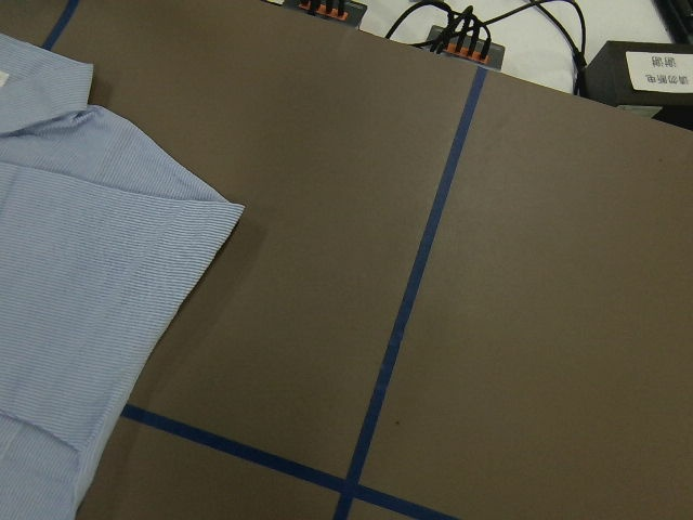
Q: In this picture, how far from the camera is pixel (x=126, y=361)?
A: 39 cm
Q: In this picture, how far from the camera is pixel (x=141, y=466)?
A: 38 cm
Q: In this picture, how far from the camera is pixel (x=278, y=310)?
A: 41 cm
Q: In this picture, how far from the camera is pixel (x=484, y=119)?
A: 47 cm
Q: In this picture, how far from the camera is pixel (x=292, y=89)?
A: 47 cm
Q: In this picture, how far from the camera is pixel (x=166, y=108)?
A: 46 cm
